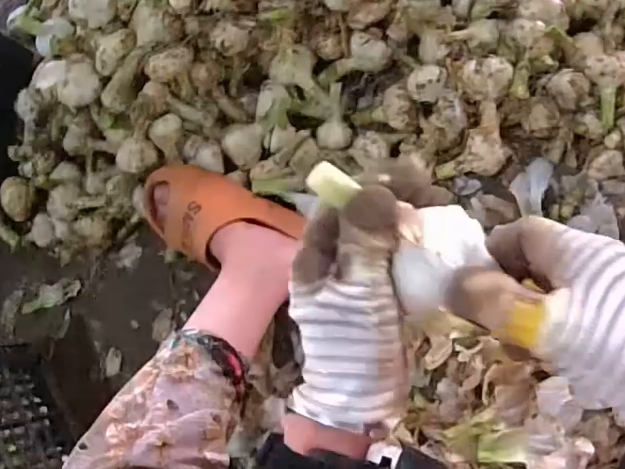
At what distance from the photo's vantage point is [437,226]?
0.930 feet

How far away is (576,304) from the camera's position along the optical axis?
0.731 ft

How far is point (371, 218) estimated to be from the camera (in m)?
0.27

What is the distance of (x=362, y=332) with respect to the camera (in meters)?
0.27

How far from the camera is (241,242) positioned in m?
0.63

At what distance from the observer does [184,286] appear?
2.503ft

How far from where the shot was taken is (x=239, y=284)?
599mm

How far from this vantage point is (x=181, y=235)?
0.68 m
